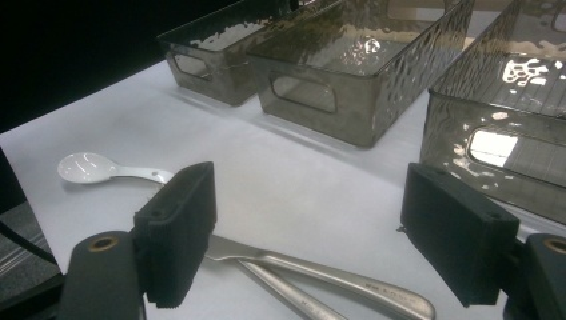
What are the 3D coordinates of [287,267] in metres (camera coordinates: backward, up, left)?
(-0.198, -0.073, -0.004)

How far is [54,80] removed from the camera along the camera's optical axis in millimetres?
642

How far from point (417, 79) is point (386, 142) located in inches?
3.15

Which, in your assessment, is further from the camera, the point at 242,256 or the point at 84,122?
the point at 84,122

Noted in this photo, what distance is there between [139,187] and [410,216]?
27.8 centimetres

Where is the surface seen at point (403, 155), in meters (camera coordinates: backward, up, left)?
(-0.266, 0.005, -0.112)

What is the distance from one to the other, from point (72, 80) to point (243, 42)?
539 mm

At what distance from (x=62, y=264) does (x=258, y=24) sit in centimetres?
48.1

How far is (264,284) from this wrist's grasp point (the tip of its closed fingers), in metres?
0.117

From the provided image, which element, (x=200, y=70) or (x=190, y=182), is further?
(x=200, y=70)

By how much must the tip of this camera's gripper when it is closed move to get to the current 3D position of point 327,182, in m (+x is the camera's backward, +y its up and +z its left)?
(-0.146, -0.010, -0.032)

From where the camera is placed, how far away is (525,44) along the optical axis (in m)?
0.348

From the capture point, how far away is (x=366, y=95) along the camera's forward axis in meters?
0.240

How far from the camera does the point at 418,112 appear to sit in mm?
308

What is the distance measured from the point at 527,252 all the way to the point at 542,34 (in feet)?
1.327

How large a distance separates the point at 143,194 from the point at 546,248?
0.984ft

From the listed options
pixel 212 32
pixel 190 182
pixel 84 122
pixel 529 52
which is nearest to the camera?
pixel 190 182

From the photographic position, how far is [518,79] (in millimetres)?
321

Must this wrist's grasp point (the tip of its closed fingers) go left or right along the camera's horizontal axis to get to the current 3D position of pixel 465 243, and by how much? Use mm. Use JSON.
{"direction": "right", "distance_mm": 37}

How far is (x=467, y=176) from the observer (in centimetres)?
21.5

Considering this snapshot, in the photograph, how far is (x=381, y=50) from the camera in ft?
1.427

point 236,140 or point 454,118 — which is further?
point 236,140

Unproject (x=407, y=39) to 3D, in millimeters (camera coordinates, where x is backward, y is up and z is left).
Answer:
(-437, 185, -191)

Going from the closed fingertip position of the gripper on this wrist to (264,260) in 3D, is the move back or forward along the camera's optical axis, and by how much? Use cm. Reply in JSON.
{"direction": "forward", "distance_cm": 9.0}

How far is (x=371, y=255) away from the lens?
20.1cm

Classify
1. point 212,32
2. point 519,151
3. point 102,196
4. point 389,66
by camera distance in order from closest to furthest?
point 519,151 < point 389,66 < point 102,196 < point 212,32

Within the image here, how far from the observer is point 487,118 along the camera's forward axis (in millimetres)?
180
